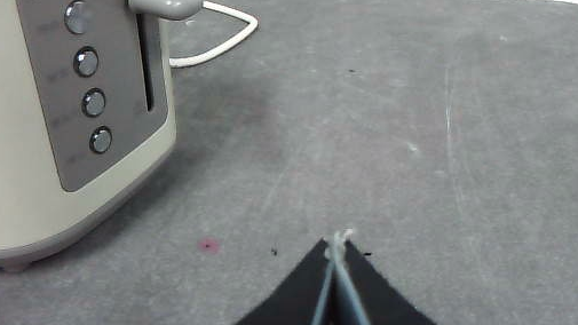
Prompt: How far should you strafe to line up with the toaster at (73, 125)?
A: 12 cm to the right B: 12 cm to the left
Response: B: 12 cm to the left

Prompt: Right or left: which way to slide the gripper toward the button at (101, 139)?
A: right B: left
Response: B: left

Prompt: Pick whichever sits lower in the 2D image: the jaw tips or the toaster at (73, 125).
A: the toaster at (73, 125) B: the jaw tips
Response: B: the jaw tips

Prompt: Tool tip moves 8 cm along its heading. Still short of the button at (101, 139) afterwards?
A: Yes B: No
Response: A: Yes

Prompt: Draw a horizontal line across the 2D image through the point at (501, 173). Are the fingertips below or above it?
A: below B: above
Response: A: below

